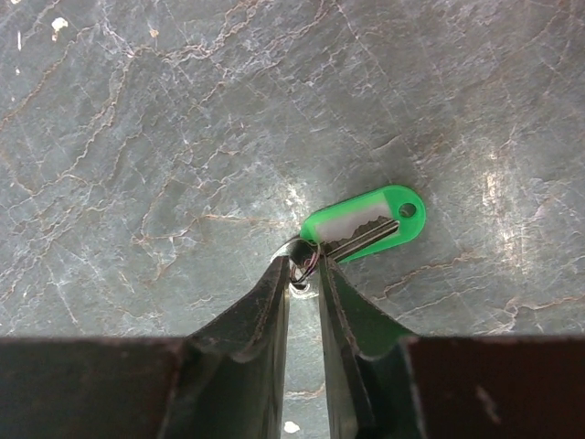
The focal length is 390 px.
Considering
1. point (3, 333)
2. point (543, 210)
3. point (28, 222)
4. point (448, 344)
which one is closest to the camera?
point (448, 344)

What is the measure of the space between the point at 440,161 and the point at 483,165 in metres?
0.01

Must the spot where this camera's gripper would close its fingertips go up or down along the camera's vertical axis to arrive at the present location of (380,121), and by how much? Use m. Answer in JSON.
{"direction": "up", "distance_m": 0.053}

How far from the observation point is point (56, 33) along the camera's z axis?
0.17 meters

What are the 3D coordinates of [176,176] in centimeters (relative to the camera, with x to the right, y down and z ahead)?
(-4.9, -1.8, 16.9)

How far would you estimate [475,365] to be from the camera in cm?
3.2

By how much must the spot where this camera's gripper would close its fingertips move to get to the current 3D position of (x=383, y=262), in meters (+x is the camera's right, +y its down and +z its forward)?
(0.031, -0.001, 0.001)

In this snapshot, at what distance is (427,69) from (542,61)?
35 millimetres

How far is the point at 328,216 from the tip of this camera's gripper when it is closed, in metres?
0.02

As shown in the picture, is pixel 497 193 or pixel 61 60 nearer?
pixel 497 193

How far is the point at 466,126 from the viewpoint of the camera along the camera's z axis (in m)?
0.13

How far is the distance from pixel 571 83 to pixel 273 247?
0.12 meters

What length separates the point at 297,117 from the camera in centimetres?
14.9

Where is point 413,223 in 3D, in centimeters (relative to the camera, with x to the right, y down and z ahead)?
(4.4, 0.2, 14.1)

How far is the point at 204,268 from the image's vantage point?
0.575 ft

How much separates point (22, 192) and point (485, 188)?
209 mm

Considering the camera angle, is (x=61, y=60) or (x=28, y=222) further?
(x=28, y=222)

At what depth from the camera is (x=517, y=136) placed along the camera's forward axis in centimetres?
12.7

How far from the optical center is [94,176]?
0.18 m

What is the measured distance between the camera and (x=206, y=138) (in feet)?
0.53

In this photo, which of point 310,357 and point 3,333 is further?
point 3,333

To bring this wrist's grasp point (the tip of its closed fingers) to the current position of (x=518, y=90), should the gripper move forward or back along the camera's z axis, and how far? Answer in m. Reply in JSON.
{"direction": "back", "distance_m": 0.025}

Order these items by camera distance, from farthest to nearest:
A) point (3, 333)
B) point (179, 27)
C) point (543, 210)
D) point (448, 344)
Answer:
point (3, 333) → point (179, 27) → point (543, 210) → point (448, 344)

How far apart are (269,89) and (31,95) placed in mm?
115

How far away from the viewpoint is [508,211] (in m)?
0.13

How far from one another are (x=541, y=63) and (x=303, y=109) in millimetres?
80

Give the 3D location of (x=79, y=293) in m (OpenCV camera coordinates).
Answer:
(-0.106, 0.037, 0.200)
